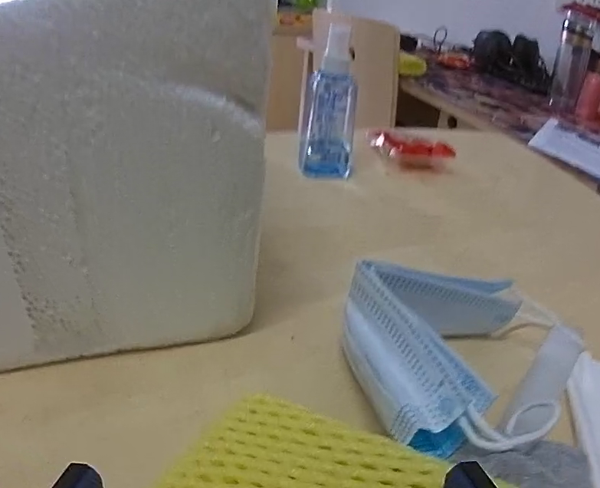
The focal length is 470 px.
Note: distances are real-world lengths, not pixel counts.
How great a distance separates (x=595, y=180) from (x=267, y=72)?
0.557 m

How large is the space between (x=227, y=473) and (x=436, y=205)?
0.960ft

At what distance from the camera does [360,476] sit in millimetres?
133

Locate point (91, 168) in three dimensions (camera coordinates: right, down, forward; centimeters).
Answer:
(-7.2, -2.9, 15.5)

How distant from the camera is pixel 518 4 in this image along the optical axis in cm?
116.4

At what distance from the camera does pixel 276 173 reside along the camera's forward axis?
393 mm

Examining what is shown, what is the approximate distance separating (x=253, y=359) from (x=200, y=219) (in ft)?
0.239

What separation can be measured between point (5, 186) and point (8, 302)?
0.054 m

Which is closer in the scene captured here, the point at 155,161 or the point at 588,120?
the point at 155,161

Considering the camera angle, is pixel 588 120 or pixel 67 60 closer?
pixel 67 60

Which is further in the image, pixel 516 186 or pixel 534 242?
pixel 516 186

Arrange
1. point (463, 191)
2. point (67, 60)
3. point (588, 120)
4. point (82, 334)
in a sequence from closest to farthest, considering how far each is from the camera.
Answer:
point (67, 60) → point (82, 334) → point (463, 191) → point (588, 120)

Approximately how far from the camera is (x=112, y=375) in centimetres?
19.6

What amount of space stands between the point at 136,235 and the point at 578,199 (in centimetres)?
47.2

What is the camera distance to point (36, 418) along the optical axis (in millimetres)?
170

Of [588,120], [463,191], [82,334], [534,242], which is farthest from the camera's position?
[588,120]

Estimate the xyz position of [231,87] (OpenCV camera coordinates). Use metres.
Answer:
(-0.023, -0.056, 0.159)

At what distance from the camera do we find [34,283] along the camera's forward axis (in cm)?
17.0

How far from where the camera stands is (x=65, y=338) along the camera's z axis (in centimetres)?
19.0

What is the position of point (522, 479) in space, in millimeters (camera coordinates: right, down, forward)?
(74, 72, 126)

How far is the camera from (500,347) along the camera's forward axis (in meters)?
0.237

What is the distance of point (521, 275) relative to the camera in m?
0.304

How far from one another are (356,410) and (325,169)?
0.786 feet
